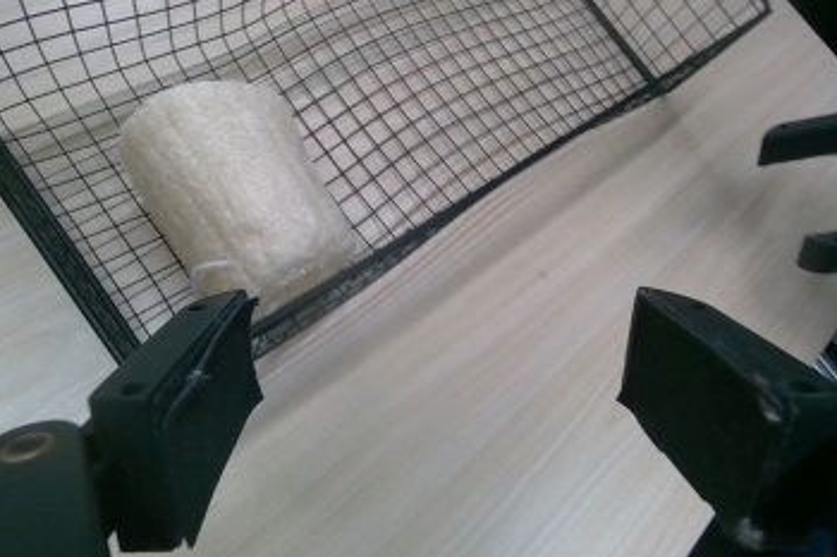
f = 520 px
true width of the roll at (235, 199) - 6 centimetres.
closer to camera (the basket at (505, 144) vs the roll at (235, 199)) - The roll.
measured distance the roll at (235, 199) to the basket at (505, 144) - 18 centimetres.
